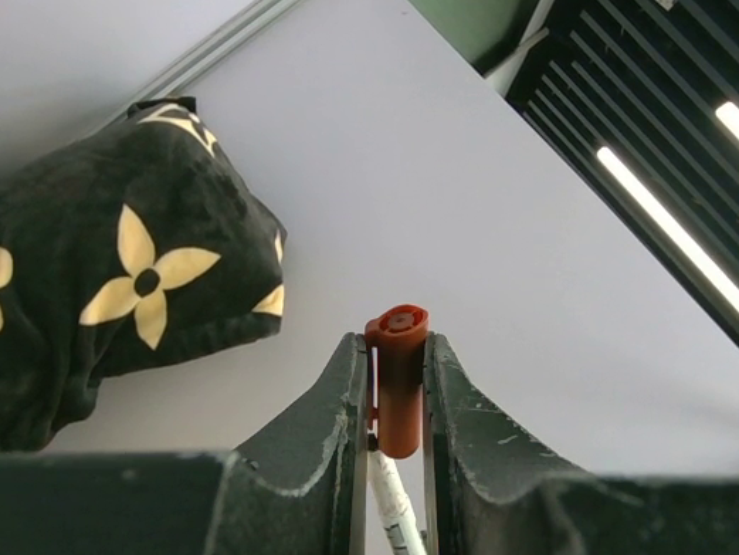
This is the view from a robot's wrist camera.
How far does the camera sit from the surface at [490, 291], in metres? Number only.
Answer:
0.902
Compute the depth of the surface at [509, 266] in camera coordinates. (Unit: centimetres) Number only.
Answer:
90.8
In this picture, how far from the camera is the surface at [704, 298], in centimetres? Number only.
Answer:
295.8
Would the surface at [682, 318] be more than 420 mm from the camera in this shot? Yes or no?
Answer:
Yes.
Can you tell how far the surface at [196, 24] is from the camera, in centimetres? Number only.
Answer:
89.2
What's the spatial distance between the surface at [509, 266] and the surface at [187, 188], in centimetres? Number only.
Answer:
46.7
